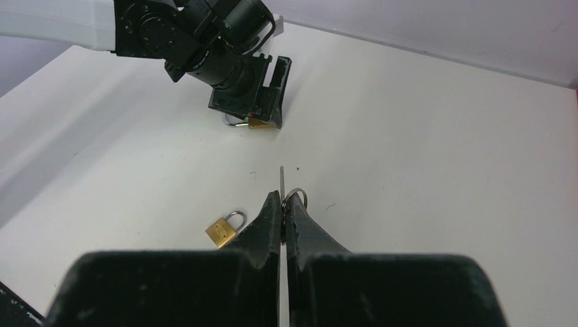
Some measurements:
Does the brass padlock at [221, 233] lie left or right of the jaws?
left
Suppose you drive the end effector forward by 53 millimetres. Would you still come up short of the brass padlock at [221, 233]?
yep
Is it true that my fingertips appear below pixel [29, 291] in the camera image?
nope
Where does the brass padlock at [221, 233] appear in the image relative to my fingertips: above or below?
below
